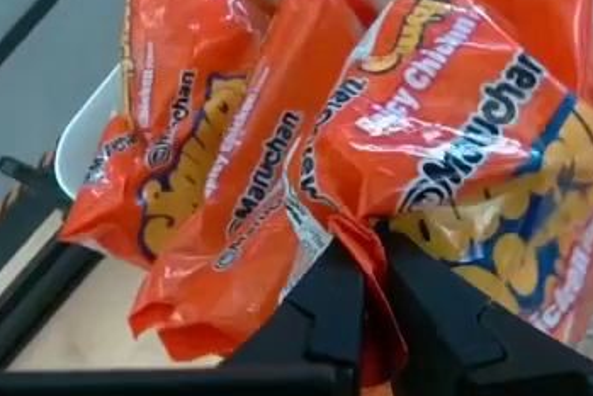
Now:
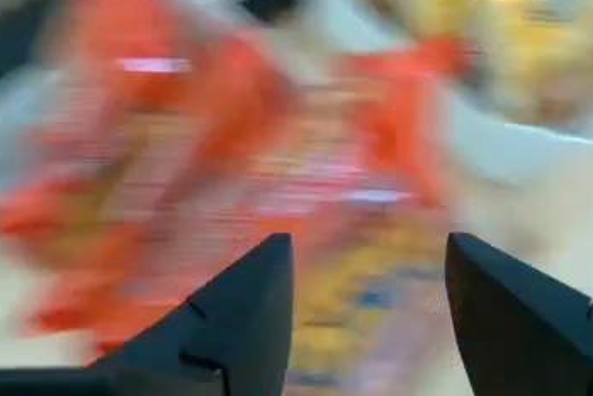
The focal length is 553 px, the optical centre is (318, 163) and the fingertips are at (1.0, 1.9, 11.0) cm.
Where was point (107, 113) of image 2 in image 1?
[170, 93]
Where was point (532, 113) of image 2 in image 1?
out of view
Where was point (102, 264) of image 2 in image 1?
[194, 246]
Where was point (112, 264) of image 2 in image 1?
[205, 244]
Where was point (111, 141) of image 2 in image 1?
[174, 122]
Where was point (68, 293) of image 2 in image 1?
[158, 285]
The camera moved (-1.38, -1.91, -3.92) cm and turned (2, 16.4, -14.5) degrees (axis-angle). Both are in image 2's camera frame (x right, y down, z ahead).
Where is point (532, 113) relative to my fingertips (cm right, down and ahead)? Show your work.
Same point in image 1: out of view, so can't triangulate
Depth ≈ 29.1 cm
Right of the camera = (x - centre x) × depth / focal length = (532 - 318) × 29.1 / 553 = 11.3 cm
Down from the camera = (y - centre y) × depth / focal length = (113 - 163) × 29.1 / 553 = -2.6 cm
Offset = (right, down, depth) - fingertips = (11.3, -2.6, 29.1) - (1.0, 1.9, 11.0) = (10.3, -4.5, 18.1) cm
Between the fingers? no
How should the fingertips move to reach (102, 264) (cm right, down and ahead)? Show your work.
Same point in image 1: (194, 246)
Lens distortion: small
Without the rotation = (194, 246) rotated by (-2, -16.4, 14.5) degrees = (-11, 217)
Disparity in x = -11 - 102 = -113 px
Pixels from centre = -11 - 318 = -329 px
Depth = (focal length × move right - pixels from centre × move ahead) / disparity = (553 × (-1.38) - (-329) × (-3.92)) / (-113) = (-763.14 - 1289.68) / (-113) = -2052.82 / (-113) = 18.2 cm
Right of the camera = (x - centre x) × depth / focal length = (102 - 318) × 18.2 / 553 = -7.1 cm
Down from the camera = (y - centre y) × depth / focal length = (264 - 163) × 18.2 / 553 = 3.3 cm
Offset = (right, down, depth) - fingertips = (-7.1, 3.3, 18.2) - (1.0, 1.9, 11.0) = (-8.1, 1.4, 7.2) cm
Between the fingers? no
